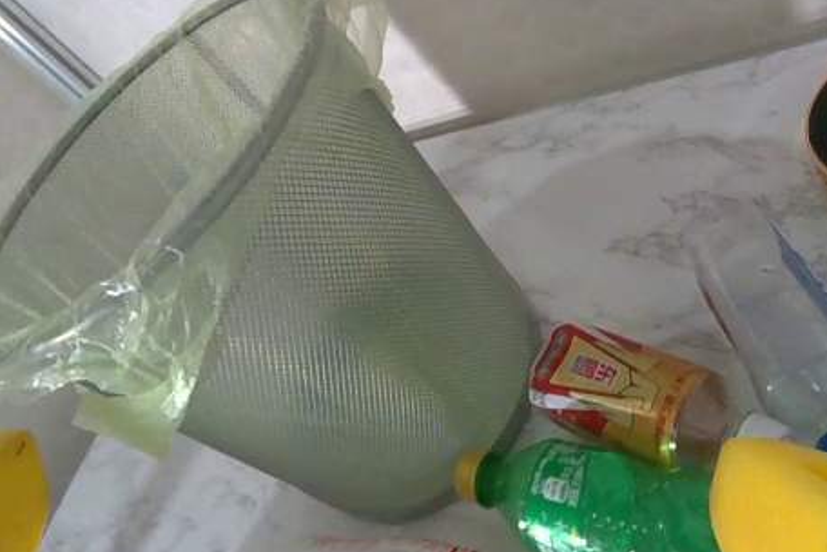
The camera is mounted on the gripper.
How much does the wrist need to advance for the fingertips to be even with the yellow cap seen at <470, 463>?
About 24.7 cm
Which side of the fingers is the green bottle on, and how far over?
Right 11.2 cm
What distance along the pointing axis separates the jaws from the green bottle?
About 18.0 cm
Which way is the yellow cap seen at <470, 463> from the fingertips, left or right, and how far?
Right 5.3 cm
